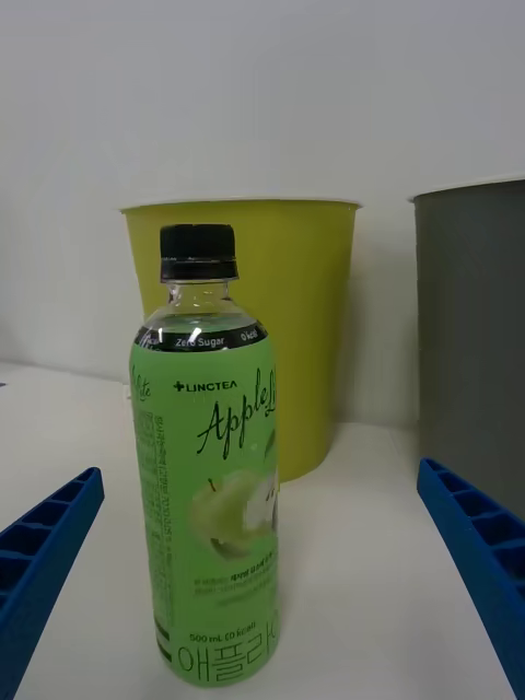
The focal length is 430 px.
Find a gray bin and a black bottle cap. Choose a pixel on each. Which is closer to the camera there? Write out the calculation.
Gray bin: pixel (470, 258), depth: about 24.0 cm
Black bottle cap: pixel (181, 252), depth: about 16.3 cm
Depths: 16.3 < 24.0
Closer to the camera: black bottle cap
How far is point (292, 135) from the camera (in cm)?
43.0
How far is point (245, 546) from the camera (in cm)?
18.3
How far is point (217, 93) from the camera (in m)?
0.45
